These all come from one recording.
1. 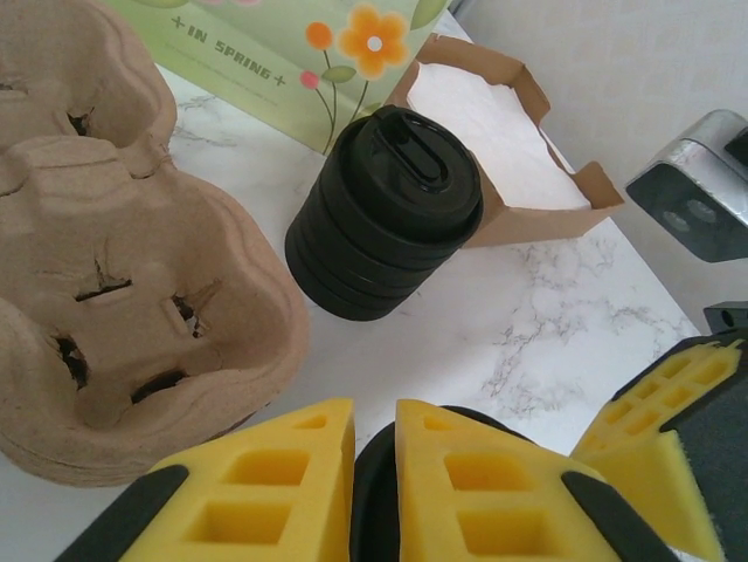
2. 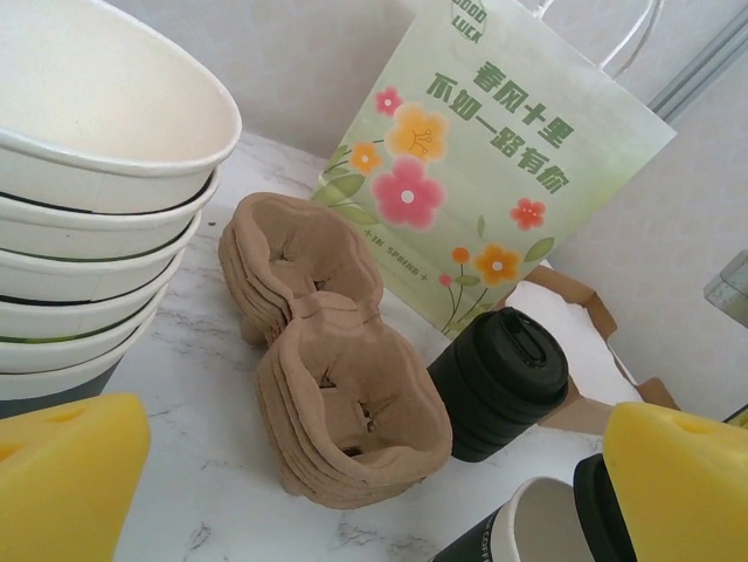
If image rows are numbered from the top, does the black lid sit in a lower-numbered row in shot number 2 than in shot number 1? no
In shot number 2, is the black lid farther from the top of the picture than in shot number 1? yes
